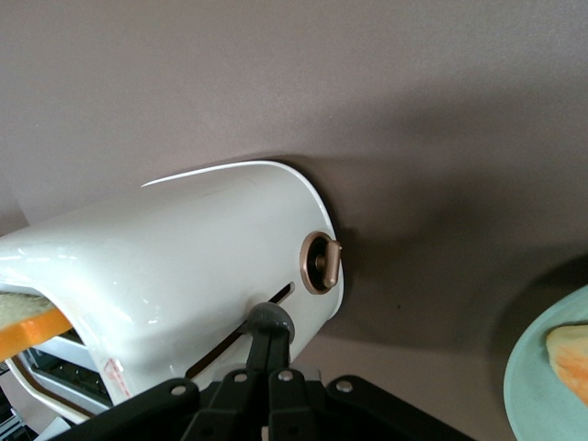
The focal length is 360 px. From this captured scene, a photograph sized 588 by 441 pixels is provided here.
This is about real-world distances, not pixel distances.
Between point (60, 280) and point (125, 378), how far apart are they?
0.051 metres

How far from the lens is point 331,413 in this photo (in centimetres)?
8.3

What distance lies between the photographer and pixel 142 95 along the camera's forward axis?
0.321 meters

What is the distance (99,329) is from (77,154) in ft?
1.139

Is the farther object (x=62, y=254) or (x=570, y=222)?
(x=570, y=222)

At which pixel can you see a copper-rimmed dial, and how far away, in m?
(322, 262), 0.224 m

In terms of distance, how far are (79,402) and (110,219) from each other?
0.449ft

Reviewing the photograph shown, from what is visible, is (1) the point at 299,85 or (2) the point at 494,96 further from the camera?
(1) the point at 299,85

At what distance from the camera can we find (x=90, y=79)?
354 mm

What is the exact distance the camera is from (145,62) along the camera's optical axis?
30.5 cm

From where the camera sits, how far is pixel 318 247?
22.7 centimetres

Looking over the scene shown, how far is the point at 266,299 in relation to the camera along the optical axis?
0.186 m

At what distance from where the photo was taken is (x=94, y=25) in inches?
12.71

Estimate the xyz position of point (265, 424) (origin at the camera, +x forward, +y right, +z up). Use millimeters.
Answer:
(110, -10, -64)

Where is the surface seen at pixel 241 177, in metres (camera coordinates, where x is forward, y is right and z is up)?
(0.224, -0.036, 0.028)

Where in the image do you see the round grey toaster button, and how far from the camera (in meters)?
(268, 320), 0.162 meters

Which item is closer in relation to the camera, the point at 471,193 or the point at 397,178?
the point at 471,193

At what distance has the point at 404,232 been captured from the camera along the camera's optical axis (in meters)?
0.234

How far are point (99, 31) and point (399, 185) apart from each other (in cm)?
30.5
